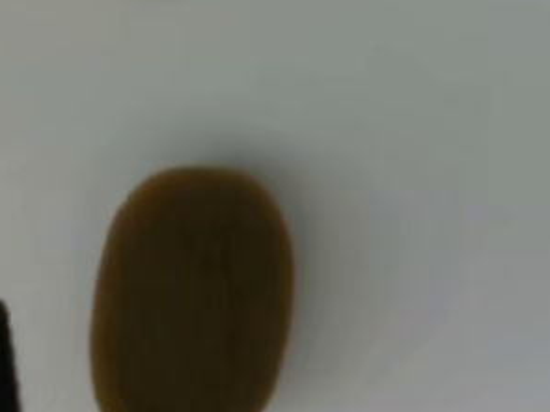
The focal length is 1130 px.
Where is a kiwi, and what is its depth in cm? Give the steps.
Position in the image: (196, 265)
Edge pixels: (96, 298), (287, 322)
Size in the image = √((287 − 96)² + (322 − 298)²) = 193 px
Physical size ≈ 5.1 cm
Distance = focal length × physical size / size in the image = 1130 × 5.1 / 193 = 29.9 cm
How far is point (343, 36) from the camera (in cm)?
35.7
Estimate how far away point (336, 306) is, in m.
0.345
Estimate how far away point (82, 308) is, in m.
0.342
